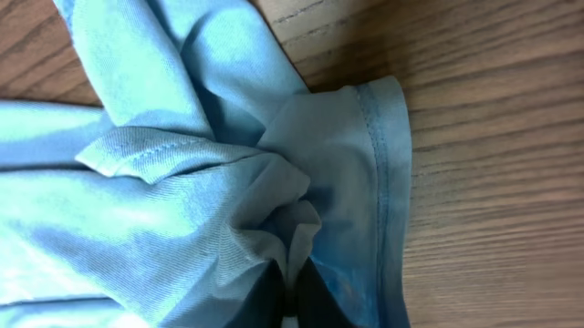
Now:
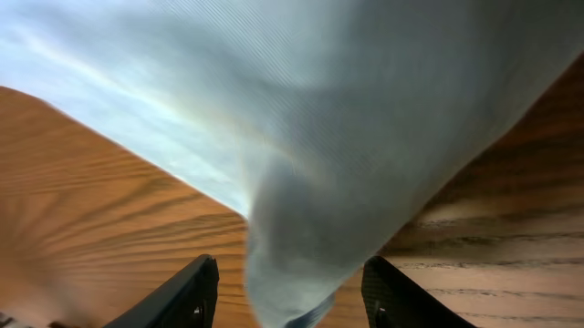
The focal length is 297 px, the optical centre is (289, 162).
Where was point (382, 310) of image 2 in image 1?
on the gripper
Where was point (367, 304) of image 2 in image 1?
on the gripper
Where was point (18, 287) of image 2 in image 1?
out of view
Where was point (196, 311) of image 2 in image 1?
on the gripper
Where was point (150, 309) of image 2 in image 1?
on the gripper
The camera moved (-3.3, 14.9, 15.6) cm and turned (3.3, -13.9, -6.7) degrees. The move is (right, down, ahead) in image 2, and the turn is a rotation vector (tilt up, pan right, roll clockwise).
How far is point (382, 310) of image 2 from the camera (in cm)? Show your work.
Same point in image 1: it moves with the camera, so can't triangulate
Estimated depth ≈ 7.9 cm
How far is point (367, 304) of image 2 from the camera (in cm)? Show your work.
Same point in image 1: it moves with the camera, so can't triangulate
Estimated depth ≈ 9.3 cm
